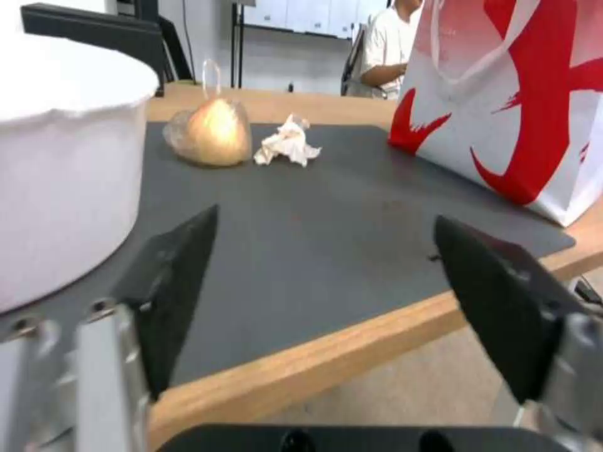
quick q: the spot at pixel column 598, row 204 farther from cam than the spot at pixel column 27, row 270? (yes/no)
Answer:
Yes.
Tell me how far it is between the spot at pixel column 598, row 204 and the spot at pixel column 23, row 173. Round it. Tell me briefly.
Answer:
Close to 27 inches.
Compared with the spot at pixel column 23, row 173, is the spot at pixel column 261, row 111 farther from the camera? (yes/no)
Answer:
Yes.
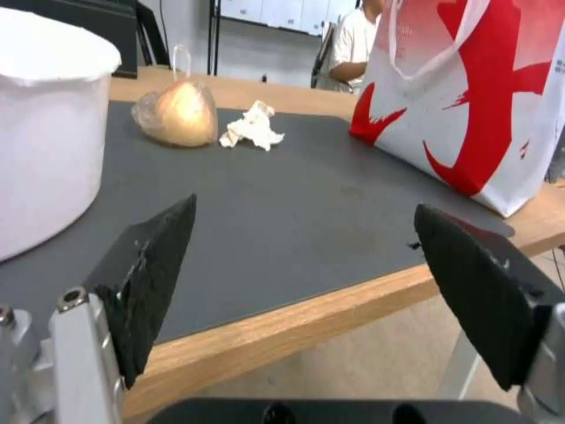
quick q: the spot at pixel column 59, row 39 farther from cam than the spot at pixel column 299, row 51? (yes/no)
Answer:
No.
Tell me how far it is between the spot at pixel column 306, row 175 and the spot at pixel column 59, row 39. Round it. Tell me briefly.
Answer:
Close to 11 inches.
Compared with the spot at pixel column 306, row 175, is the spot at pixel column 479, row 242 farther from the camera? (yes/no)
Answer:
No.
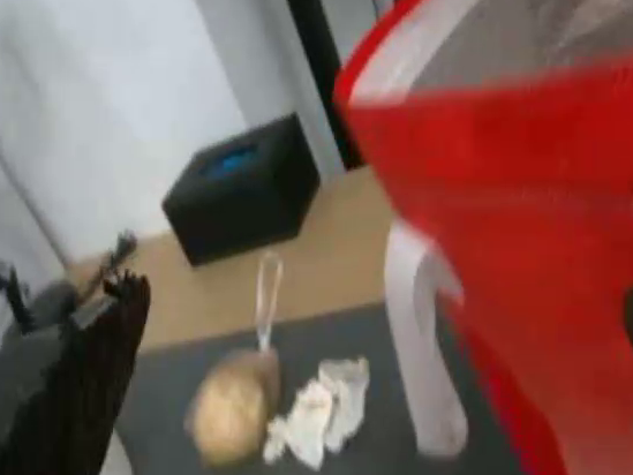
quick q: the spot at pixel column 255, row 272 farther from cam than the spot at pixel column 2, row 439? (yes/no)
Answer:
Yes.
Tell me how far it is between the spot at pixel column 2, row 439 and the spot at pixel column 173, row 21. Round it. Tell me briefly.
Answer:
Close to 34 inches.
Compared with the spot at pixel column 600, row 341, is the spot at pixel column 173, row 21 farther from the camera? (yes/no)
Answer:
Yes.
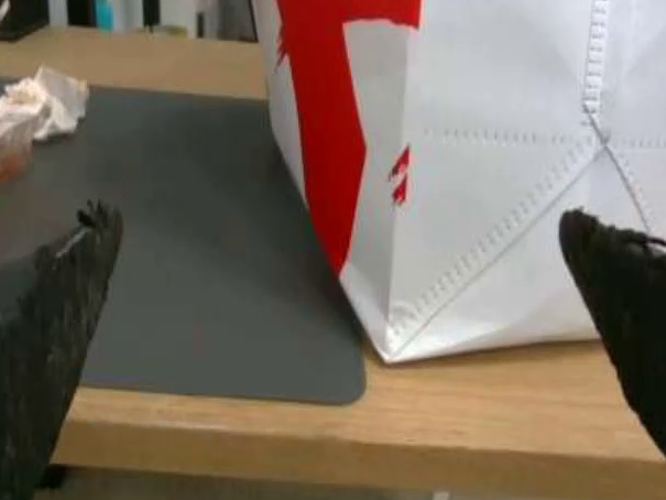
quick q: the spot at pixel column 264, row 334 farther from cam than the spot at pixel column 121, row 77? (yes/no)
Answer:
No.
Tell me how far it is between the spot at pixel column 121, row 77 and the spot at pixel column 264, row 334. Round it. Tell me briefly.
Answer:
Close to 16 inches.
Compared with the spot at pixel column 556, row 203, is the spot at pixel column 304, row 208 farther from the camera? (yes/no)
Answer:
Yes.
